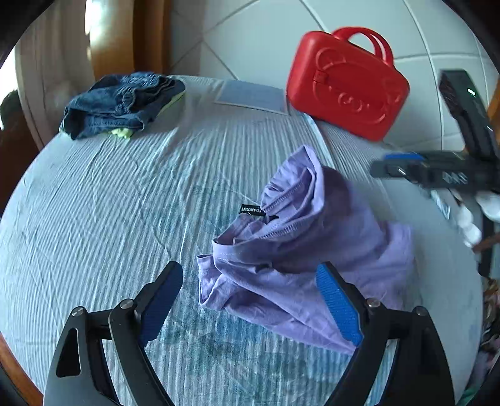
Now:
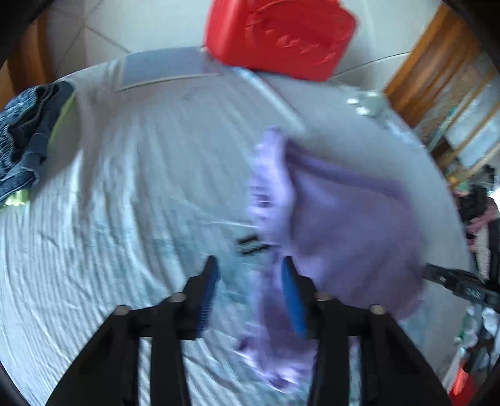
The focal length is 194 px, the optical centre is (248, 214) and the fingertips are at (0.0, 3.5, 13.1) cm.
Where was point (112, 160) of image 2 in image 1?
[193, 140]
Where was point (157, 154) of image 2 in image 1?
[220, 147]
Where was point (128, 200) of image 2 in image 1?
[192, 162]
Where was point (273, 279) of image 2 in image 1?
[254, 231]
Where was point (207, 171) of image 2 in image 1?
[245, 166]
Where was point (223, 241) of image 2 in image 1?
[232, 201]
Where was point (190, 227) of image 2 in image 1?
[219, 187]
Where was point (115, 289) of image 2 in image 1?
[157, 197]
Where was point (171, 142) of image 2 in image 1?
[234, 145]
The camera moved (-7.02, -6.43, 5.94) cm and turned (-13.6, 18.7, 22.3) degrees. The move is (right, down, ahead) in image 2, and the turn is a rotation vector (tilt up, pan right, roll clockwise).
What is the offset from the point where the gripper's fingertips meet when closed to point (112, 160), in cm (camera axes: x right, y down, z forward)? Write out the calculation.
Match in image 1: (193, 140)
Lens distortion: too large to triangulate
Estimated depth ≈ 21.0 cm
Right of the camera ≈ -18.7 cm
Down from the camera ≈ -7.3 cm
Offset = (right, down, depth) − fingertips = (-18.7, -7.3, 21.0) − (0.0, 3.5, 13.1) = (-18.7, -10.8, 7.9) cm
If I closed now, would that point be between the fingertips? no
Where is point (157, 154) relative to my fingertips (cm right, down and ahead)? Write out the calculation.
Match in image 1: (220, 147)
Lens distortion: too large to triangulate
Estimated depth ≈ 23.2 cm
Right of the camera ≈ -12.3 cm
Down from the camera ≈ -8.0 cm
Offset = (right, down, depth) − fingertips = (-12.3, -8.0, 23.2) − (0.0, 3.5, 13.1) = (-12.3, -11.5, 10.1) cm
If I closed now, would that point be between the fingertips? no
